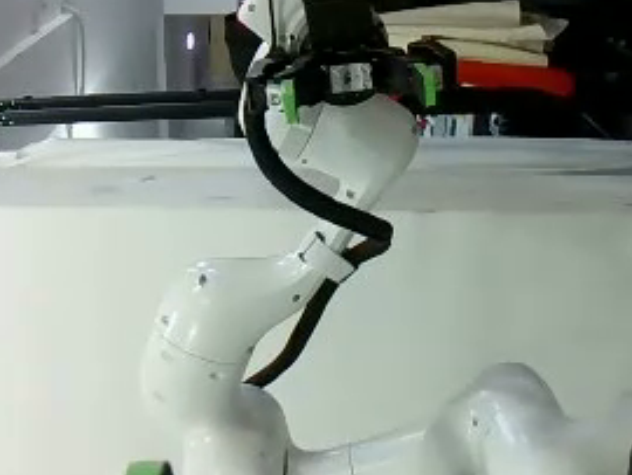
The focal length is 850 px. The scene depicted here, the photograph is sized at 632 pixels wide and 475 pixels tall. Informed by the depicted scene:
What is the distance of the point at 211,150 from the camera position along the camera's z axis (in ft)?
7.76

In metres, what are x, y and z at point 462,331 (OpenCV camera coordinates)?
(0.354, 0.229, 2.045)

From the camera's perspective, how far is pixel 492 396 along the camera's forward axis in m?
0.90

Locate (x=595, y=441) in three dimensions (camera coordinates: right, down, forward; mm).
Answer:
(293, 217, 849)

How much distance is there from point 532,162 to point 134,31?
4.00 m

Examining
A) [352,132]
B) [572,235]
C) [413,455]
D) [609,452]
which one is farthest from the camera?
[572,235]

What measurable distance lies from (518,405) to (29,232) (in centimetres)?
145.9

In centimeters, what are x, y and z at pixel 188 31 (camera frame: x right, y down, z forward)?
(-99.5, -157.3, 637.4)

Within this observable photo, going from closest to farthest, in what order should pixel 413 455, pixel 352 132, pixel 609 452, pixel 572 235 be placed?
pixel 352 132 < pixel 609 452 < pixel 413 455 < pixel 572 235

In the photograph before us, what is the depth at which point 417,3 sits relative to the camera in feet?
6.32

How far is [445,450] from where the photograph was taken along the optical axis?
0.90m

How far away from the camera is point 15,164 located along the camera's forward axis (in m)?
2.27

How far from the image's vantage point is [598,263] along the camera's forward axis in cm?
195.7

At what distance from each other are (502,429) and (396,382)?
125.3cm

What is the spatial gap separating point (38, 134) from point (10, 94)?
1.26 metres

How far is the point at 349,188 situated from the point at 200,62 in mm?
5855

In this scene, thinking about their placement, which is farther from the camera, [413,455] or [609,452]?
[413,455]

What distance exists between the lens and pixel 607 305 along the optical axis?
2.00 meters

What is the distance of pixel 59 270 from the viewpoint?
6.705 feet

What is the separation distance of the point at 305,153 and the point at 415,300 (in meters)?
1.33

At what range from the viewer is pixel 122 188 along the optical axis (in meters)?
2.08

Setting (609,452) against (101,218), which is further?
(101,218)

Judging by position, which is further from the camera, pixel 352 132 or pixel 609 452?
pixel 609 452
